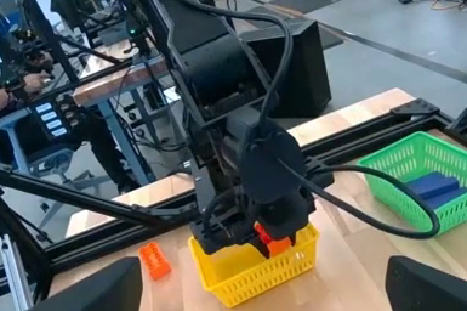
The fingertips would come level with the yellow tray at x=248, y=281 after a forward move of three hundred nineteen millimetres.
